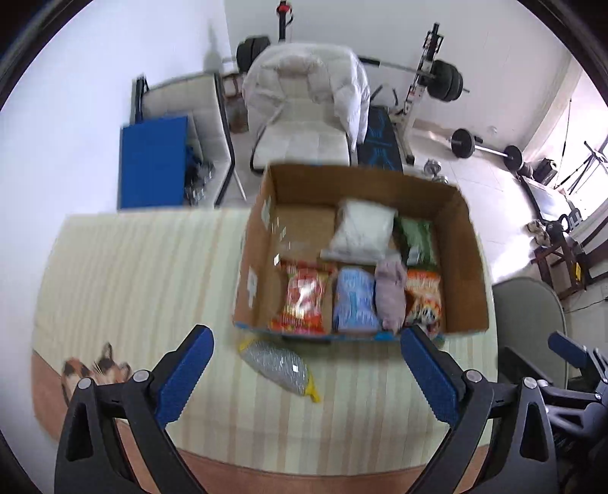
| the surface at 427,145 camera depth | 1.722 meters. |
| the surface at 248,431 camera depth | 0.310 meters. |
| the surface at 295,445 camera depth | 0.300 meters. |
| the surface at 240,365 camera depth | 0.364 meters. |
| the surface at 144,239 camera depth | 0.471 meters. |
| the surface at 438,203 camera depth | 0.417 meters. |
